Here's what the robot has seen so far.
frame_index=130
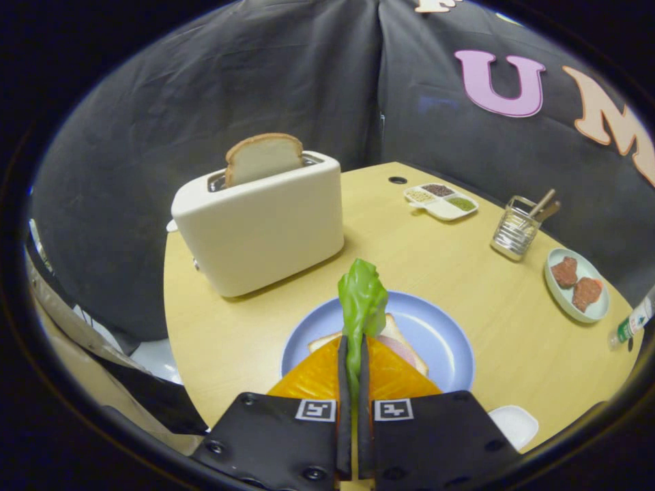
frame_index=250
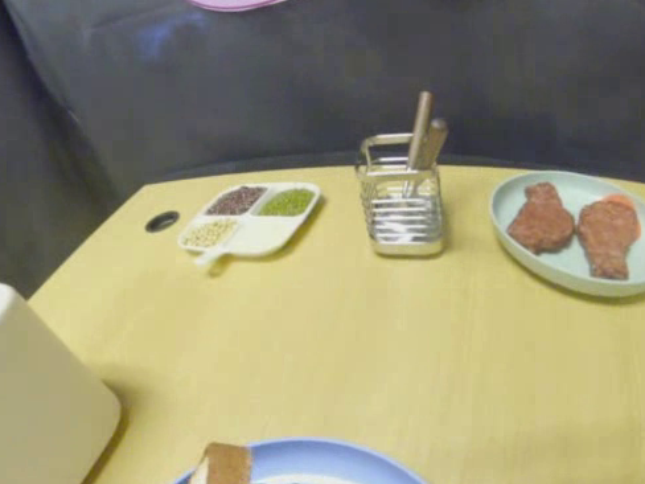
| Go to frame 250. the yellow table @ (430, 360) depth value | 31.8 cm |
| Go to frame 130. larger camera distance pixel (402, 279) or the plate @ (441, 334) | Pixel (402, 279) |
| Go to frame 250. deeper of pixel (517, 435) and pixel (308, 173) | Pixel (308, 173) |
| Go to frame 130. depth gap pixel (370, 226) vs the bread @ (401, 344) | 22.0 cm |
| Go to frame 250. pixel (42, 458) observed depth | 20.4 cm |
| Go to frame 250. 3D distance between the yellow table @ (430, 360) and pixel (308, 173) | 39.6 cm |
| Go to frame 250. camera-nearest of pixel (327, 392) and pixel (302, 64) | Pixel (327, 392) |
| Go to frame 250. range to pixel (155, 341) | 37.7 cm |
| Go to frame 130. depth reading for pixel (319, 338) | 22.9 cm |
